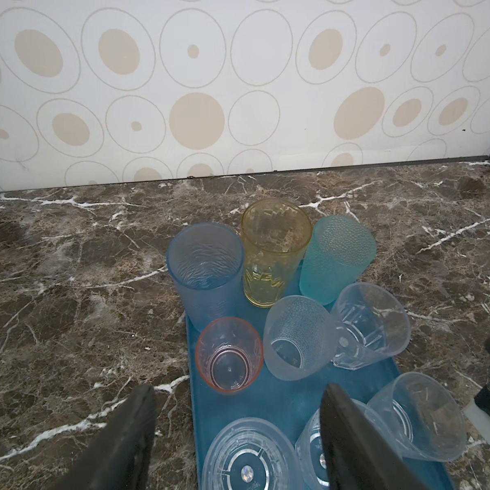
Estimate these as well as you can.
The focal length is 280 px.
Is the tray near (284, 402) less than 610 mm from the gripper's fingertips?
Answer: Yes.
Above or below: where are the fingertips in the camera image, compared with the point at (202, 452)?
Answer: Above.
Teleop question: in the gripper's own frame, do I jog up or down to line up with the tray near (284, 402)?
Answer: down
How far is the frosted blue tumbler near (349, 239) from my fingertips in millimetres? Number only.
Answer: 322
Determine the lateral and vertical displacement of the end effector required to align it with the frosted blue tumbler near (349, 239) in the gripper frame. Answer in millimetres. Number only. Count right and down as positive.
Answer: (157, 71)
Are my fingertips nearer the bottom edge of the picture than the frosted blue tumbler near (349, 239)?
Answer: Yes.
